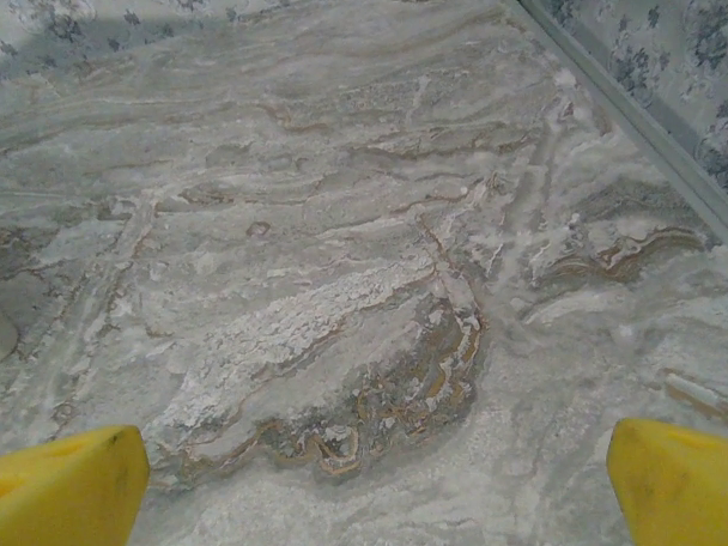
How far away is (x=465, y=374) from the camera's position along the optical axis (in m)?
0.21

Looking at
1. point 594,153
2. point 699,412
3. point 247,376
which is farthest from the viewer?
point 594,153

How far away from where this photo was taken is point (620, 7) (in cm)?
32.7

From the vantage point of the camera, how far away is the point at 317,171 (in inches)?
11.76

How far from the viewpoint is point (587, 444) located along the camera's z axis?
18.2 cm

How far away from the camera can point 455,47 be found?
0.34 metres

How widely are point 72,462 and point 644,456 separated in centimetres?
9.8

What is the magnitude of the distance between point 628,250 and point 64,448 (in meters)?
0.24

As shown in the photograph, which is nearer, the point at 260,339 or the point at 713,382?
the point at 713,382

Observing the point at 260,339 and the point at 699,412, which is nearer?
the point at 699,412

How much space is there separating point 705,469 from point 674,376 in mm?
148

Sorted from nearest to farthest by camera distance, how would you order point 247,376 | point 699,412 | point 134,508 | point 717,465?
point 717,465, point 134,508, point 699,412, point 247,376

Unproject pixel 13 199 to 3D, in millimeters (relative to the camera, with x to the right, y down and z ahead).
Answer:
(-244, -51, 328)

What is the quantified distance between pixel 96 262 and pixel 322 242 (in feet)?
0.46

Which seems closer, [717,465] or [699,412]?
[717,465]

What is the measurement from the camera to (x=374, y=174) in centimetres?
29.1

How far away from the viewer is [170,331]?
249mm

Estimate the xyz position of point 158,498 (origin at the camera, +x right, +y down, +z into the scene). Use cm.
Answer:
(-8.5, 9.4, 19.6)

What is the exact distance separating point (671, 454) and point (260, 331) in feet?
0.64

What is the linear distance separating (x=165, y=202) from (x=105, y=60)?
204 millimetres

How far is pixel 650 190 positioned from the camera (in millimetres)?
248

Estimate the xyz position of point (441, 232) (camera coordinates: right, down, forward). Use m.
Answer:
(0.043, -0.022, 0.258)

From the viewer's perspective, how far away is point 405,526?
18.0 centimetres
